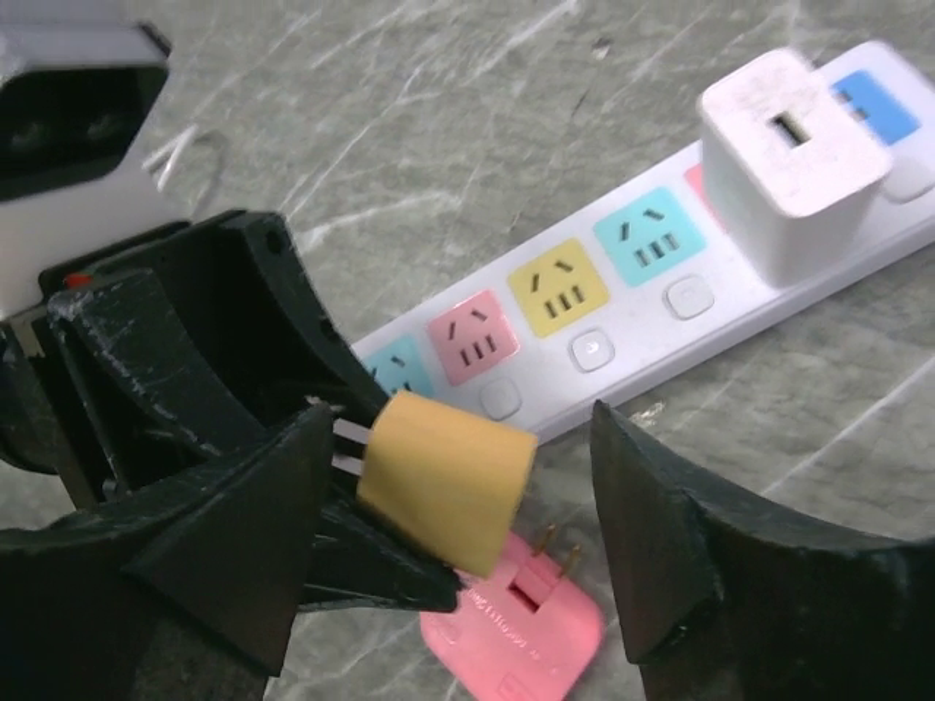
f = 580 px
If y increases upward from the bottom of the image, is the y of the white adapter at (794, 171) minus the y of the power strip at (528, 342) positive or negative?
[a] negative [b] positive

b

If you removed whichever of the power strip or the white adapter is further left in the image, which would remain?
[a] the white adapter [b] the power strip

a

With x increasing rightward, is the step dx from the white adapter to the image centre positive?
[a] no [b] yes

a

To make 'the white adapter is ___ the camera than the power strip' false, which would you put in the blank, farther from or closer to?
[a] farther from [b] closer to

a

With one ping from a sonar on the camera, would it pick up the echo off the white adapter after the one off the power strip?
[a] no [b] yes

a

